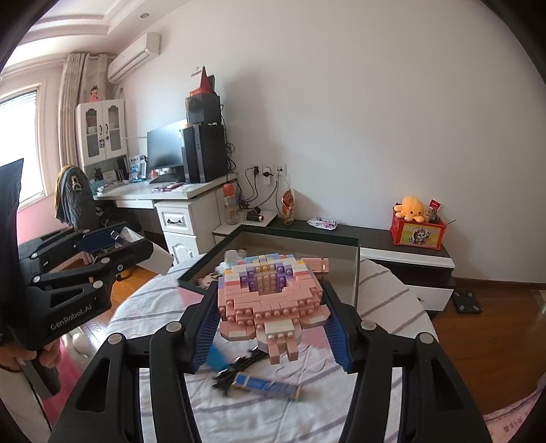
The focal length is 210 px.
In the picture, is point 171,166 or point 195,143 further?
point 171,166

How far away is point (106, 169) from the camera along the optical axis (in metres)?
1.775

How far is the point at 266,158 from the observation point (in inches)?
53.95

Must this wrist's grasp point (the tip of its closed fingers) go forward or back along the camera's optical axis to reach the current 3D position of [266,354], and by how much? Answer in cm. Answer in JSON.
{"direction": "forward", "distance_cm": 11.9}

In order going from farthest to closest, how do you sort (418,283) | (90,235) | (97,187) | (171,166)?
(97,187)
(171,166)
(418,283)
(90,235)

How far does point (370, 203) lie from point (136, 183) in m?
2.015

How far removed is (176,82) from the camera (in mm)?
1343

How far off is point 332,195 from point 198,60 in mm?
1516

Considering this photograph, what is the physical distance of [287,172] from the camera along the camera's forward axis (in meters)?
1.360

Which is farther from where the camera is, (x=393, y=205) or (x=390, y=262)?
(x=393, y=205)

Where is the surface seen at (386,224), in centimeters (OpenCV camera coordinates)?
(77.7, -6.1, 124.2)

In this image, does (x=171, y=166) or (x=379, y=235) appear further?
(x=171, y=166)

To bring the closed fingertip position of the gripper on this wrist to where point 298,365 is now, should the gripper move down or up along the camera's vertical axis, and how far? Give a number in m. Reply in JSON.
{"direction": "down", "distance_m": 0.134}

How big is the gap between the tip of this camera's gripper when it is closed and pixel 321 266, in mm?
249

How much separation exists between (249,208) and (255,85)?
901 millimetres

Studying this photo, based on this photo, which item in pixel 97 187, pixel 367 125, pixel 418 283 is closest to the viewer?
pixel 418 283

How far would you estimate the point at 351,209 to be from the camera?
4.269 feet

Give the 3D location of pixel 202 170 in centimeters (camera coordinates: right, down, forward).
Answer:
(-40.4, -38.3, 119.6)

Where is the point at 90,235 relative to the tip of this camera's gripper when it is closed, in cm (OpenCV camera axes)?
(-16.2, -3.4, 0.9)

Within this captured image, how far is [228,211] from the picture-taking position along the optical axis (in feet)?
4.306

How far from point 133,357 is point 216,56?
1799 mm

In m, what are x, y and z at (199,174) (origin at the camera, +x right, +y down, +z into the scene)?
(-0.432, -0.364, 1.223)

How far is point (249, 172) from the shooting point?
1443 millimetres

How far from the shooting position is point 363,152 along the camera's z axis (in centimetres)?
112.1

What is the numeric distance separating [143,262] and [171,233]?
1189 millimetres

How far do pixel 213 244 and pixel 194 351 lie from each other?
1.308 meters

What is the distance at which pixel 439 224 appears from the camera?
0.931 meters
